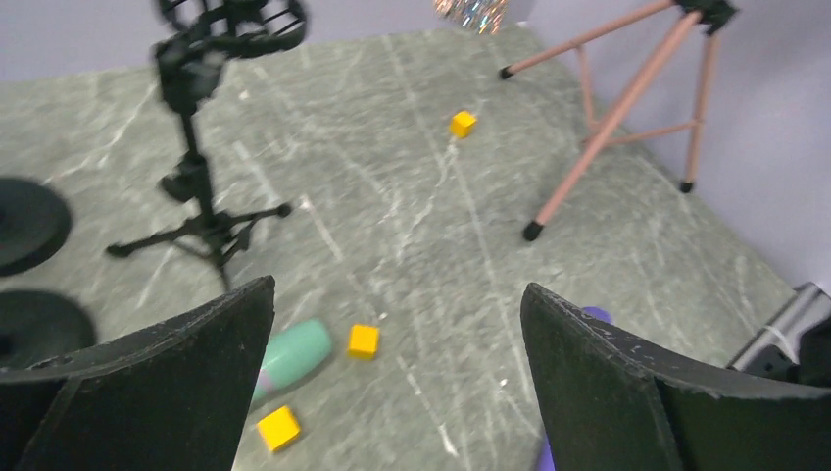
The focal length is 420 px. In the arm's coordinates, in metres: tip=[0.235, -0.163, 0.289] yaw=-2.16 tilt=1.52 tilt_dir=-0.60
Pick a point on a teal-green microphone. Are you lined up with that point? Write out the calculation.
Teal-green microphone: pixel (298, 348)
Going straight down, the gripper lands at: (324, 441)
Offset right in the picture ≈ -0.036 m
Offset up in the picture ≈ 0.064 m
Picture right, in the arm's axes = (cos(yaw), sin(yaw)) = (cos(-2.16), sin(-2.16)) = (-0.556, -0.831)
Picture up, in the arm's axes = (-sin(yaw), cos(yaw)) = (0.831, -0.556)
Move = offset right × picture right + offset up × picture up = -0.036 × (-0.556, -0.831) + 0.064 × (0.831, -0.556) = (0.073, -0.006) m
New position = tip + move = (0.235, -0.163) + (0.073, -0.006) = (0.308, -0.169) m
Length of the move = √(0.073² + (-0.006)²) = 0.073 m
Lined up (within 0.02 m)? 0.073 ≥ 0.02, so no
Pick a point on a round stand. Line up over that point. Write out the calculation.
Round stand: pixel (35, 216)
Going straight down, the gripper lands at: (324, 441)
Offset right in the picture ≈ -0.297 m
Offset up in the picture ≈ 0.172 m
Picture right, in the arm's axes = (cos(yaw), sin(yaw)) = (cos(-2.16), sin(-2.16)) = (-0.556, -0.831)
Picture up, in the arm's axes = (-sin(yaw), cos(yaw)) = (0.831, -0.556)
Move = offset right × picture right + offset up × picture up = -0.297 × (-0.556, -0.831) + 0.172 × (0.831, -0.556) = (0.308, 0.151) m
New position = tip + move = (0.235, -0.163) + (0.308, 0.151) = (0.543, -0.012) m
Length of the move = √(0.308² + 0.151²) = 0.343 m
Lined up before the move (within 0.02 m)? 0.343 ≥ 0.02, so no
